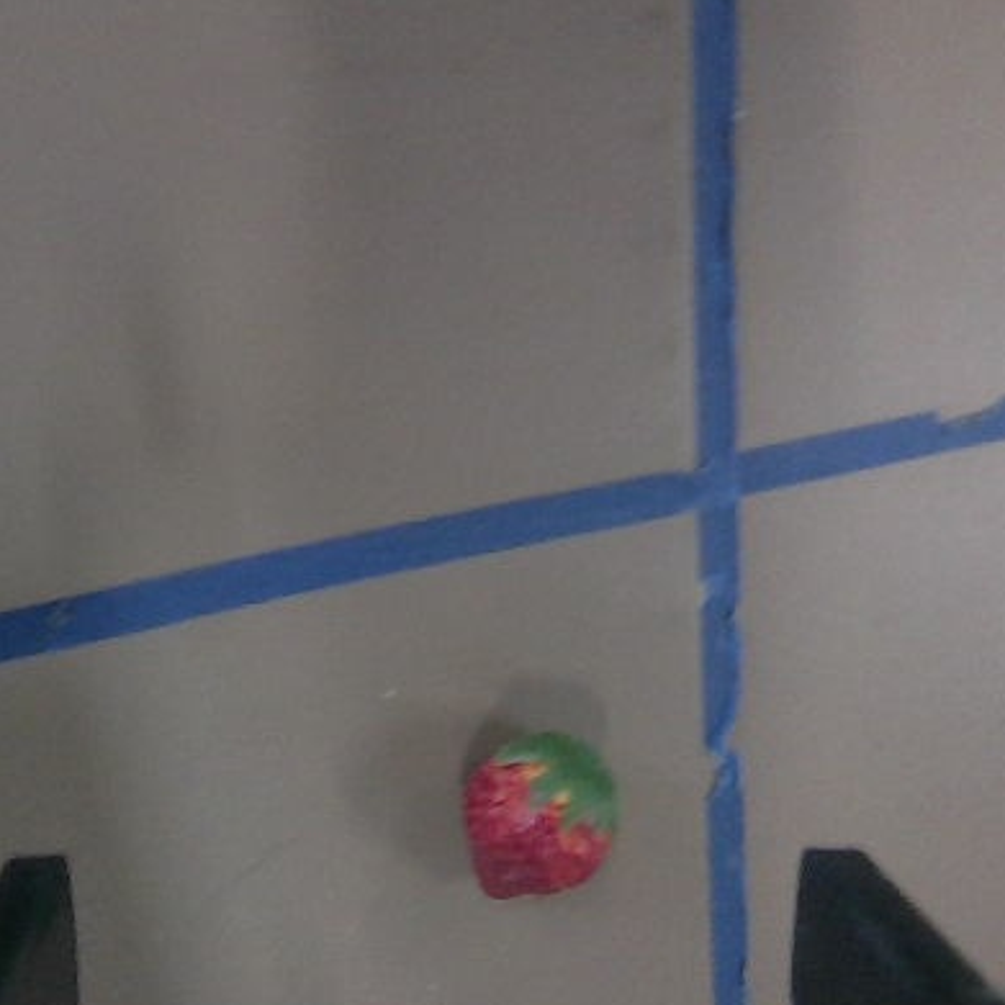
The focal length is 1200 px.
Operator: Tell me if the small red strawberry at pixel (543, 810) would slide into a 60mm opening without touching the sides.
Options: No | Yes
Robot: Yes
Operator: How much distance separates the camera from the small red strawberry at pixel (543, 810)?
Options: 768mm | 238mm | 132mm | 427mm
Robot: 238mm
